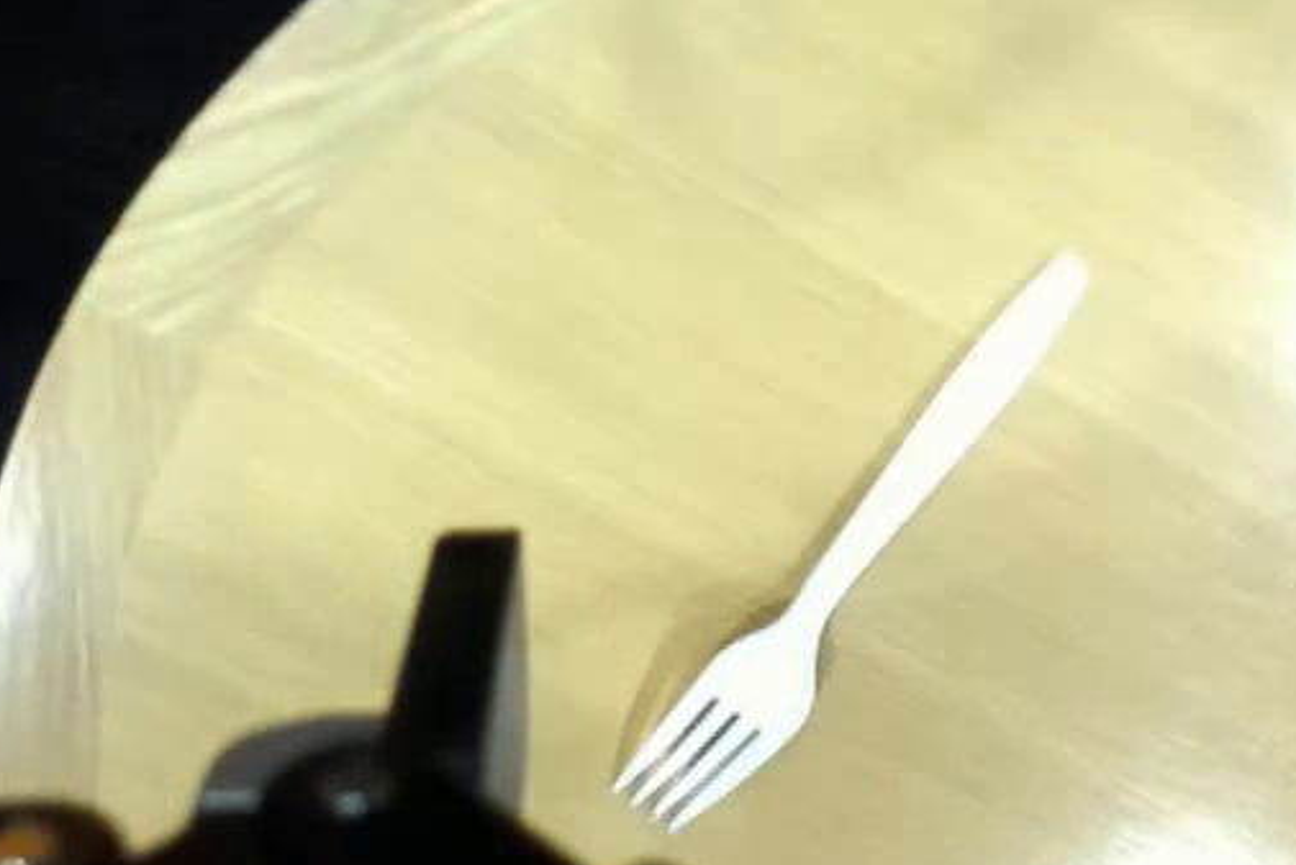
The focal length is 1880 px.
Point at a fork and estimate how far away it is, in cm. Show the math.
Location: (773, 676)
Opposite edges: (651, 817), (1080, 302)
Span in the image = √((1080 − 651)² + (817 − 302)²) = 670 px
Physical span ≈ 15.4 cm
Depth = focal length × physical span ÷ span in the image = 1880 × 15.4 ÷ 670 = 43.2 cm
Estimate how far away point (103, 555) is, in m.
0.41
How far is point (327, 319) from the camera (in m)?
0.41
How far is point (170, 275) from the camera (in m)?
0.41
